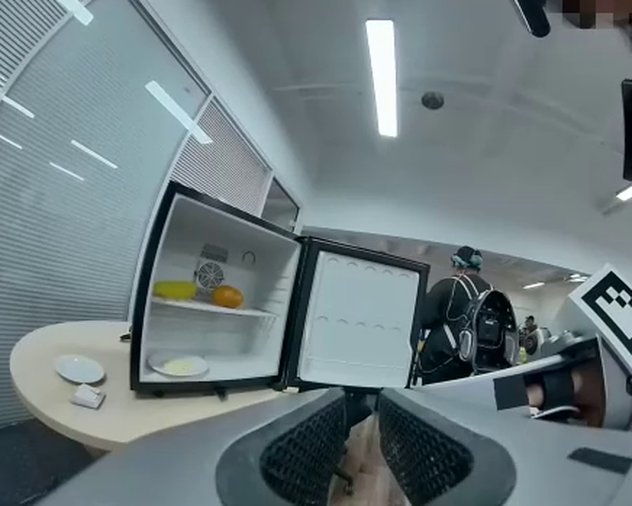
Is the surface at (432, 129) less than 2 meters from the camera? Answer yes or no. no
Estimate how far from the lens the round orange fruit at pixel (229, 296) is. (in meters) approximately 0.616 meters
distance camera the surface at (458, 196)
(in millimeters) approximately 2603 millimeters
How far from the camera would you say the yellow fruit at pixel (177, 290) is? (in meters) approximately 0.562 meters
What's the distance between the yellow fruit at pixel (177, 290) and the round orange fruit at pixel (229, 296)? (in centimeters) approximately 14.3 centimeters
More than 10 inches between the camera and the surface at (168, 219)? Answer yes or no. yes
